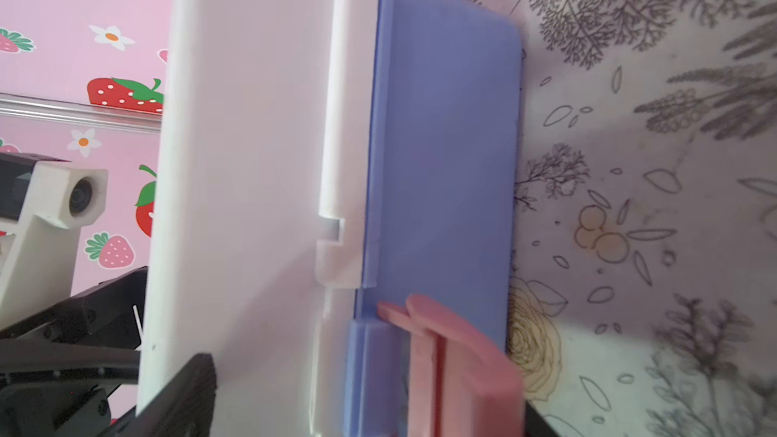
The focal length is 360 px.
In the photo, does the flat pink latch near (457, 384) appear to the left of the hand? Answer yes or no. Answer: No.
